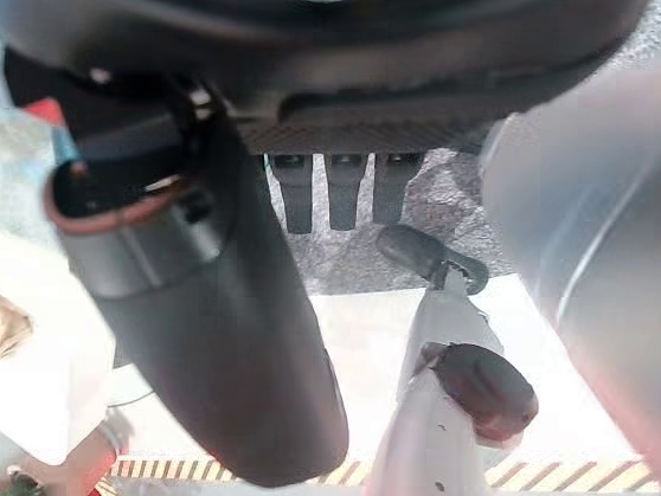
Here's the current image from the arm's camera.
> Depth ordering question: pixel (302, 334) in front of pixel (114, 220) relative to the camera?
nope
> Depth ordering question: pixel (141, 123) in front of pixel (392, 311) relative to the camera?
yep
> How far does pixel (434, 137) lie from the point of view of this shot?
0.074 m
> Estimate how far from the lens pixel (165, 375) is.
0.075 m
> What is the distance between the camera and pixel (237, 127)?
0.071 m
